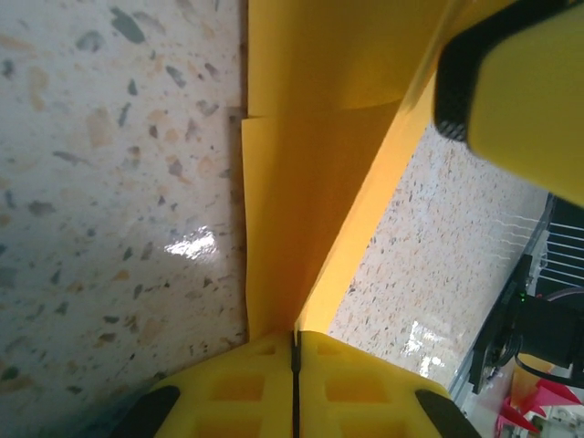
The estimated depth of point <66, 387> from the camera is 2 in.
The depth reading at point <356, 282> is 5 in.
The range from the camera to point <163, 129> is 2 in.
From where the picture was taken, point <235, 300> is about 3 in away.
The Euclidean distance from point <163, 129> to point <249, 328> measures 2 in.
